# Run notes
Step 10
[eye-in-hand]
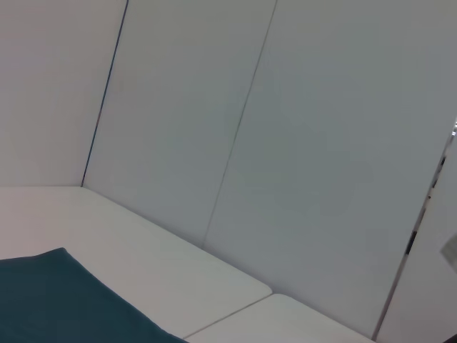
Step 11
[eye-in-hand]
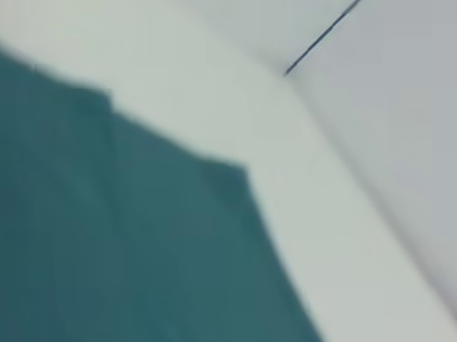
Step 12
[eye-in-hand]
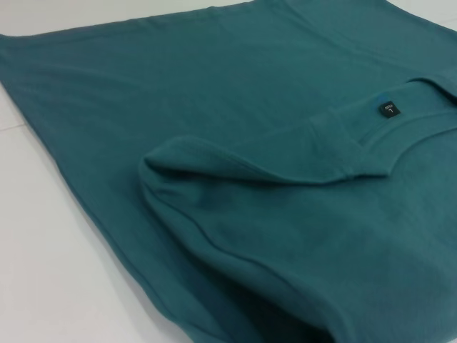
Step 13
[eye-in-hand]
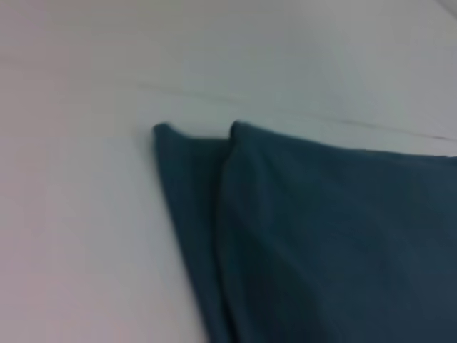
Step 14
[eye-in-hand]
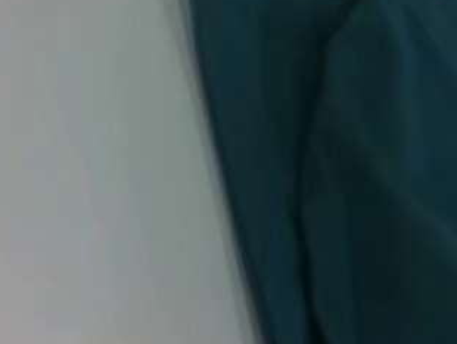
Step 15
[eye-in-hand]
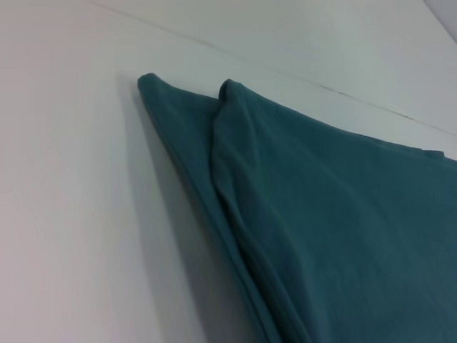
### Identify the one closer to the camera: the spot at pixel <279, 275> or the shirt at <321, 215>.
spot at pixel <279, 275>

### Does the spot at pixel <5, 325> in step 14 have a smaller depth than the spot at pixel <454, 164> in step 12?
Yes.

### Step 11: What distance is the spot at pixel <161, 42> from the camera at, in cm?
91.8

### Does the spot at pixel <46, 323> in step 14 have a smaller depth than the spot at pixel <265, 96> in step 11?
Yes.

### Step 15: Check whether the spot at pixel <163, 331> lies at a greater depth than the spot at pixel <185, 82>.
No.

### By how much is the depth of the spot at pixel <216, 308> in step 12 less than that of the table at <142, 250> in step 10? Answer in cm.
61.2

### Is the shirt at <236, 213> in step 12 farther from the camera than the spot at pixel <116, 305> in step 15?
Yes.

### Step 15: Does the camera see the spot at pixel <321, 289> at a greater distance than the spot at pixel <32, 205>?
Yes.

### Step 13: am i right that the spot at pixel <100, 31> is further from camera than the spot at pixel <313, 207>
Yes.

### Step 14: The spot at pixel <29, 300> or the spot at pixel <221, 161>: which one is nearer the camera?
spot at pixel <29, 300>

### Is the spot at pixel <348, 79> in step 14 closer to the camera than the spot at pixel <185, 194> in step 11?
Yes.

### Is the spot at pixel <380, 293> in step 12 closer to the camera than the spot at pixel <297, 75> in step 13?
Yes.

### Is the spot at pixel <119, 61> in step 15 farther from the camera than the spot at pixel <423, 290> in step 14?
Yes.

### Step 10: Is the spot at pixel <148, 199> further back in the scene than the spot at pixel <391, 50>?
Yes.

